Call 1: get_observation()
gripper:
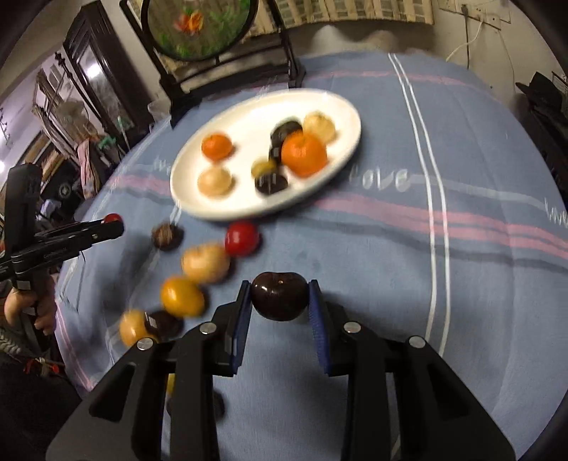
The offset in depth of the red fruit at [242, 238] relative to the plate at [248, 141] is -112 mm.
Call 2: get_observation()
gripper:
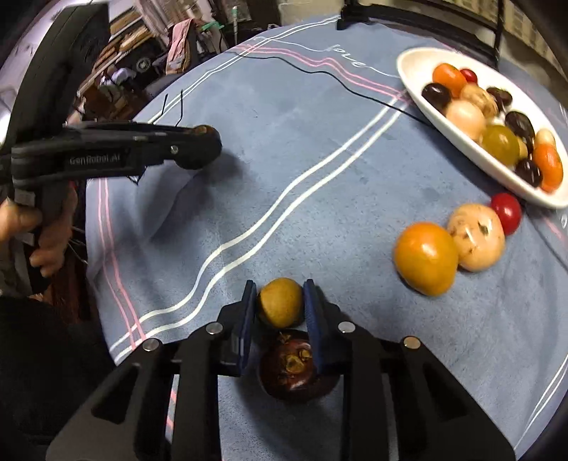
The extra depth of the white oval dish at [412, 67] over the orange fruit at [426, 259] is 73 mm.
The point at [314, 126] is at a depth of 181 mm.
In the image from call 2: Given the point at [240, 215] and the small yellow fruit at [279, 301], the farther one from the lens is the point at [240, 215].
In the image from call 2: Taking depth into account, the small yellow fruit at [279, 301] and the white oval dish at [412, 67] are 277 mm apart.
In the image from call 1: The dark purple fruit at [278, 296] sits 112 mm from the camera.
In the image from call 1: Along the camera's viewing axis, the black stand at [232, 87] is 445 mm out.
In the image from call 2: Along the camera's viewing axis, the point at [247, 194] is 166 mm out.
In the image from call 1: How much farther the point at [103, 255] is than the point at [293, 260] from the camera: 102 mm.
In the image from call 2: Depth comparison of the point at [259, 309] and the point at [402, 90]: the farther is the point at [402, 90].
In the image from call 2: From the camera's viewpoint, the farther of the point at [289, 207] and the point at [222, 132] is the point at [222, 132].
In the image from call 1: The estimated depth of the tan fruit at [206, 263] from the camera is 179 mm.
